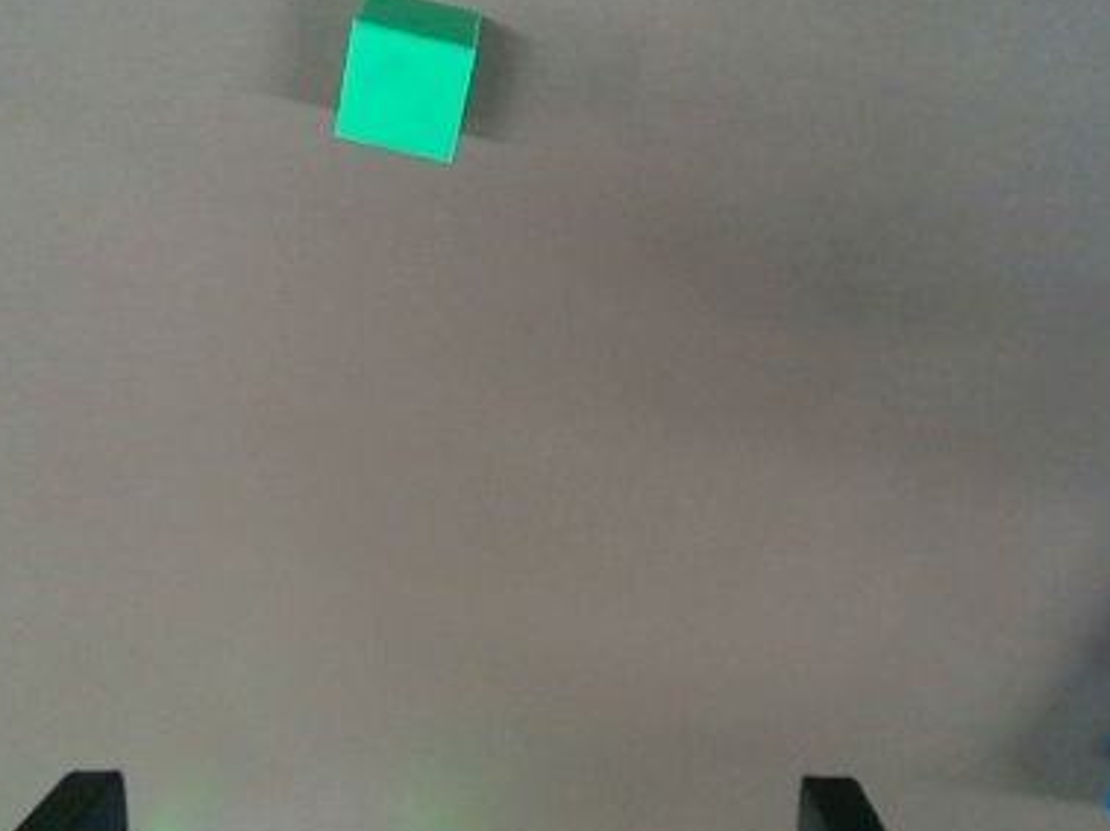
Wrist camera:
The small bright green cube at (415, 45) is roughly 3.4cm across.
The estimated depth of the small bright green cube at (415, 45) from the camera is 31.5cm.
